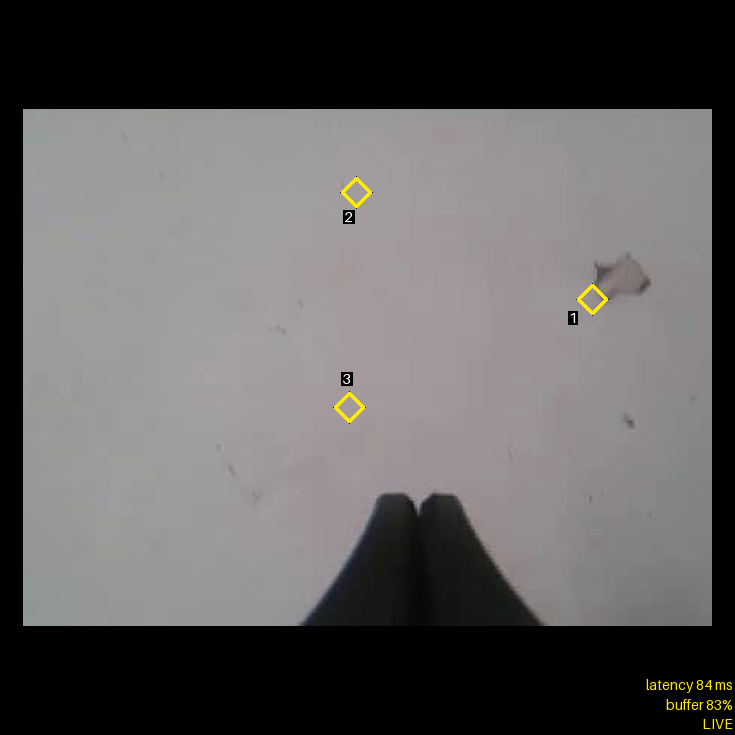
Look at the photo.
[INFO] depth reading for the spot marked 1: 27.2 centimetres
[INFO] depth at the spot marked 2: 35.3 centimetres
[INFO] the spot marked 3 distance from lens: 26.8 centimetres
